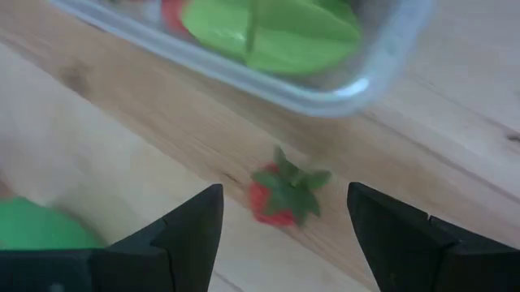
<question>How far do the fingertips need to slide left or right to match up with the leafy plant at (x=291, y=183)? Tell me briefly.</question>
<answer>I'd say 0.3 centimetres to the right.</answer>
<question>In this picture, how far from the camera is the leafy plant at (x=291, y=183)? Tell me briefly.</question>
<answer>Estimated at 12.2 centimetres.</answer>
